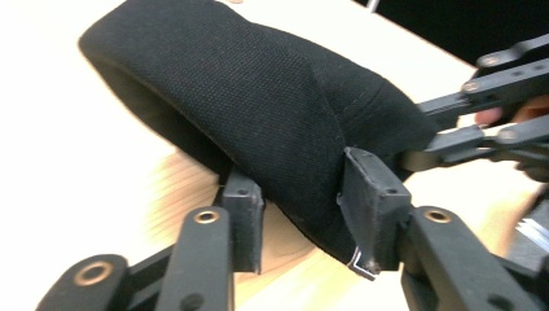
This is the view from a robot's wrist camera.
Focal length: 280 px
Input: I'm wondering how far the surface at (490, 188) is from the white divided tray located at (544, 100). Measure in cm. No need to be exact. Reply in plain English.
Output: I can't answer that: there isn't a white divided tray in the photo.
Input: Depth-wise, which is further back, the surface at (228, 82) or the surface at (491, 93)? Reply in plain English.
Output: The surface at (491, 93), I'd say.
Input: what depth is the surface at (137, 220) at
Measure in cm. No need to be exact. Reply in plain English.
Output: The depth is 20 cm.
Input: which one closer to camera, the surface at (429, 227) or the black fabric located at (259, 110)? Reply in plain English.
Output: The surface at (429, 227) is in front.
